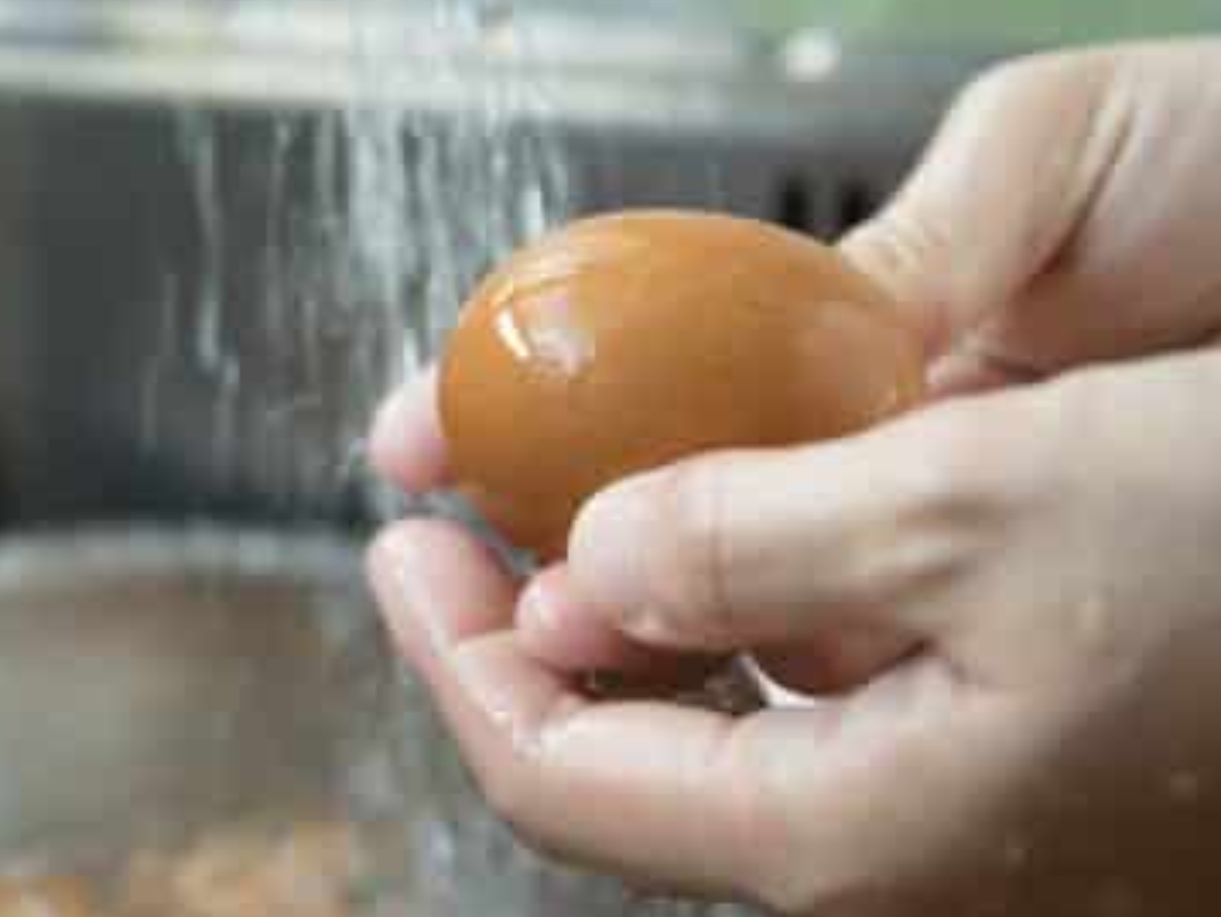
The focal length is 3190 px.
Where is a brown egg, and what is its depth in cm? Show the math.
Location: (658, 360)
Edges: (442, 412), (897, 306)
Size in the image = √((897 - 442)² + (412 - 306)²) = 467 px
Actual size ≈ 5.5 cm
Depth = focal length × actual size / size in the image = 3190 × 5.5 / 467 = 37.6 cm
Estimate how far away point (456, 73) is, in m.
0.537
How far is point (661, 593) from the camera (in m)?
0.350
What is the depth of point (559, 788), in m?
0.366
